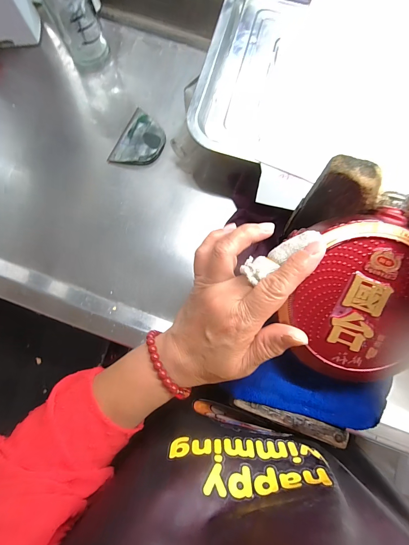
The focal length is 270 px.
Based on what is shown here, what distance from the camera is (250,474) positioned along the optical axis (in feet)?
0.698

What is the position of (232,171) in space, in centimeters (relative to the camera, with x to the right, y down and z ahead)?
(3.6, -12.9, 35.2)

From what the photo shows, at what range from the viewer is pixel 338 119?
378 mm

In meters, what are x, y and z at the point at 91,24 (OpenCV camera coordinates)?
(-0.149, -0.327, 0.363)

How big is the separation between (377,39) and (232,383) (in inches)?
18.10

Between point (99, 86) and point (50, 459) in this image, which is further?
point (99, 86)

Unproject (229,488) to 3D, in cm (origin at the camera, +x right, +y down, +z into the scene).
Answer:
(1.9, 16.0, 20.3)

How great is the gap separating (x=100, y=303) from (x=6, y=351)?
0.374 metres

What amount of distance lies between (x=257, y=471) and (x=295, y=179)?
0.271 metres

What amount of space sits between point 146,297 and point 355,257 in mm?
231

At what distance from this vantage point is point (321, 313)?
0.223 metres

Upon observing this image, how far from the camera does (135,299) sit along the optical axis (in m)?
0.339

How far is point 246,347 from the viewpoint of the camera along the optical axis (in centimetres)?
20.4

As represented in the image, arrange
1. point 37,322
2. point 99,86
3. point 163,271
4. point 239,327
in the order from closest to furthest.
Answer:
point 239,327 < point 163,271 < point 99,86 < point 37,322

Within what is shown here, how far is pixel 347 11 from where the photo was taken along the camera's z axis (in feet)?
1.128

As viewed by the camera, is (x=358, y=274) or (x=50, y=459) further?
(x=50, y=459)

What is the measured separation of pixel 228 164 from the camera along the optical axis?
1.154ft

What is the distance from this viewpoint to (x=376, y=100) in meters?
0.368

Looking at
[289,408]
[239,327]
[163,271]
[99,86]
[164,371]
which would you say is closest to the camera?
[239,327]

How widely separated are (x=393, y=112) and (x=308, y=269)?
0.340 m

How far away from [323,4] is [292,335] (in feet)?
1.376

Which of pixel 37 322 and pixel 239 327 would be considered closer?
pixel 239 327

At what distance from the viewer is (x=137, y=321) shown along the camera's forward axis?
12.95 inches
